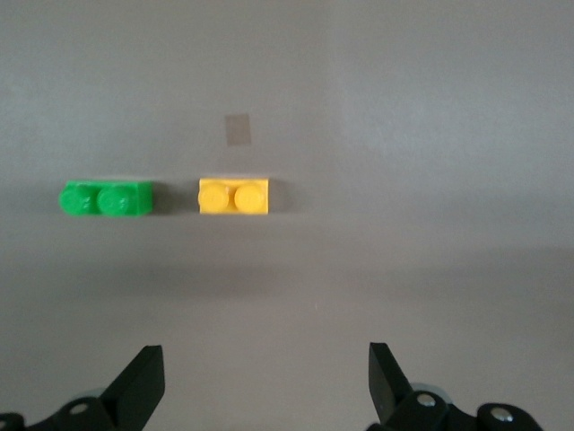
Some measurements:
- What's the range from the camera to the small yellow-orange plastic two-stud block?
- 11.9 inches
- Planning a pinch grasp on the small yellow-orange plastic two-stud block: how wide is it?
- 1.2 inches
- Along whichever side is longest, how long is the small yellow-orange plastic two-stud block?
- 2.4 inches
